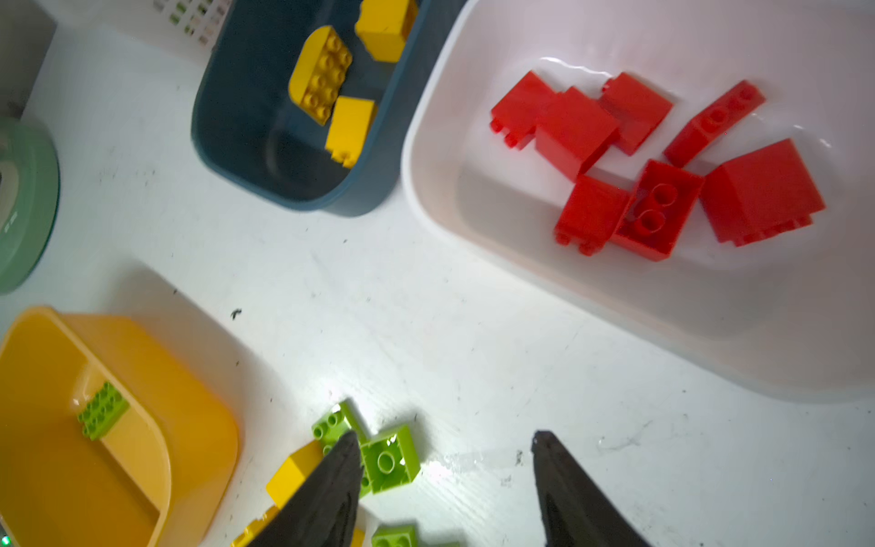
does the white tray at (767, 310) fall within 500 millimeters of gripper tips
Reply YES or NO. YES
does the orange-yellow plastic tray at (132, 488) fall within 500 millimeters of gripper tips
Reply YES or NO. YES
does the yellow brick at (353, 110) fall within 500 millimeters of gripper tips
Reply YES or NO. YES
does the yellow lego at (323, 63) fall within 600 millimeters of gripper tips
Reply YES or NO. YES
